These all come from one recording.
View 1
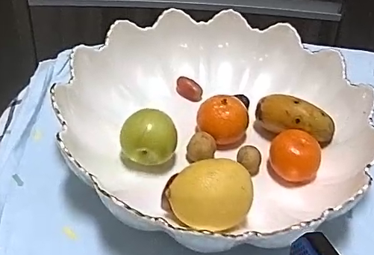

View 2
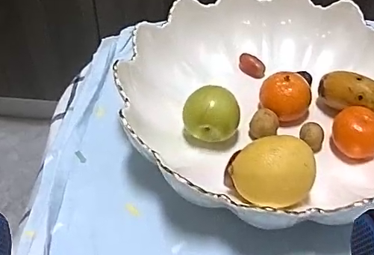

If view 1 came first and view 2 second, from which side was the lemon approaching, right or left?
Left.
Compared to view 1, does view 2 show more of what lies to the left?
Yes.
